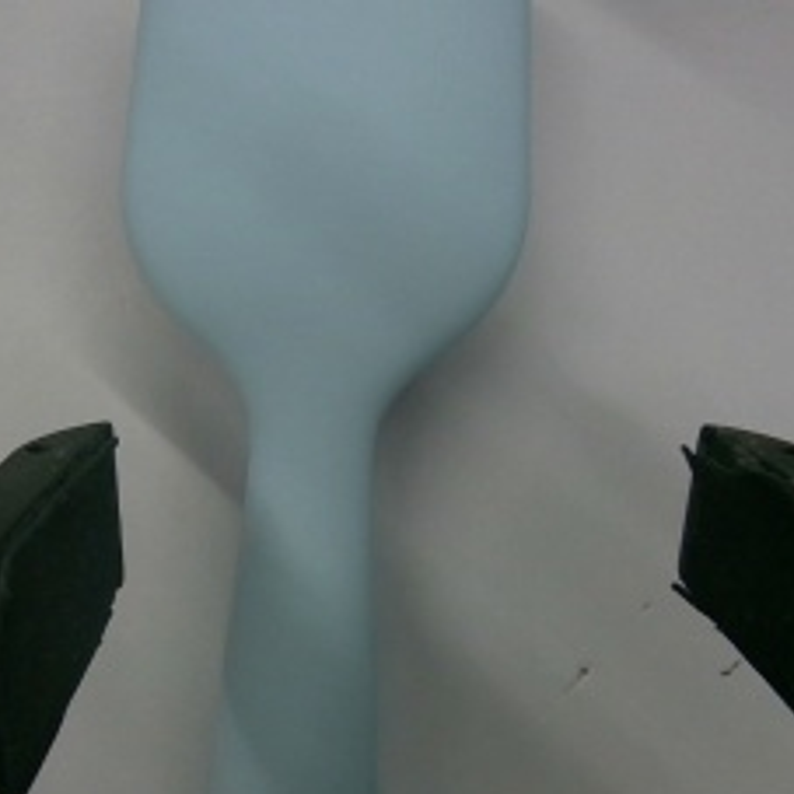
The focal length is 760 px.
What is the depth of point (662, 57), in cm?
18.0
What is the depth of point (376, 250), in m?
0.123
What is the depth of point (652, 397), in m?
0.156
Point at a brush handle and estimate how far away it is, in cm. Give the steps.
Pixel: (295, 725)
Edges: (236, 619), (372, 619)
Span in pixels = 372 − 236 = 136 px
Physical span ≈ 2.1 cm
Distance from the camera = focal length × physical span / span in pixels = 760 × 2.1 / 136 = 11.7 cm
